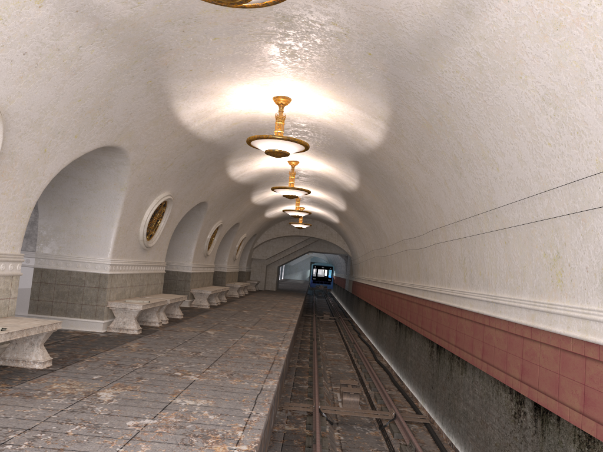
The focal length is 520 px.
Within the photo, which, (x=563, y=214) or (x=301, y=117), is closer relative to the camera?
(x=563, y=214)

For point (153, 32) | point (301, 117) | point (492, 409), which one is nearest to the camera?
point (153, 32)

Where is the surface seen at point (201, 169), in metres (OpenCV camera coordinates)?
(-2.14, -1.20, 11.12)

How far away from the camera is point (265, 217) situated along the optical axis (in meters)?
23.1

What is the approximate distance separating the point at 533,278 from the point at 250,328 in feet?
23.2

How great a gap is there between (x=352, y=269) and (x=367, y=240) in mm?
10799

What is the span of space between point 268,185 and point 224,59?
9666 mm

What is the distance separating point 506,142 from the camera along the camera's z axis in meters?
4.93

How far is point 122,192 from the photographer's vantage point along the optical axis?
863 cm

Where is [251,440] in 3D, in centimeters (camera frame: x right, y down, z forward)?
(-38, 164, 398)

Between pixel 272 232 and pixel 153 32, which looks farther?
pixel 272 232

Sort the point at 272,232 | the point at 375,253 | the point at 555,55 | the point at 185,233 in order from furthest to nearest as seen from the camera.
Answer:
1. the point at 272,232
2. the point at 375,253
3. the point at 185,233
4. the point at 555,55

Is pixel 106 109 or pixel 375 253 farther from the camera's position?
pixel 375 253

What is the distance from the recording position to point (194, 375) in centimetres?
607

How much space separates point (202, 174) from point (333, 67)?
5.53m

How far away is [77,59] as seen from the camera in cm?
529

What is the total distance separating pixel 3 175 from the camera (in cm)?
547

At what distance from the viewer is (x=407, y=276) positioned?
462 inches

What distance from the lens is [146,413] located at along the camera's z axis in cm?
444

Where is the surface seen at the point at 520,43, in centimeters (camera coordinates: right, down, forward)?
(162, -134, 385)

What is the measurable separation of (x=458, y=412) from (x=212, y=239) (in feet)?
35.5

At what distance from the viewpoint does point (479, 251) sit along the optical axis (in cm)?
664

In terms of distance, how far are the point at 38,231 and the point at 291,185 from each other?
602 cm
